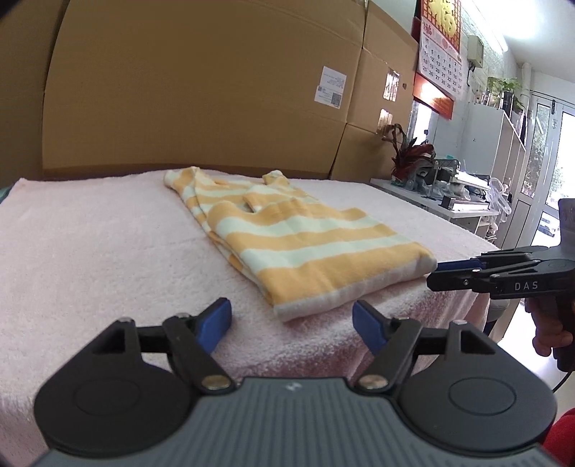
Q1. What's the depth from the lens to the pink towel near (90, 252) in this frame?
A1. ~7.2 in

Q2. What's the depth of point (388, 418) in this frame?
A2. ~1.9 in

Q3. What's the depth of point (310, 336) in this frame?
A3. ~5.9 in

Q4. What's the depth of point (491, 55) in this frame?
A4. ~37.9 in

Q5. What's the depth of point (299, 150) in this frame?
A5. ~23.3 in

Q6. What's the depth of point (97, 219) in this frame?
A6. ~9.3 in

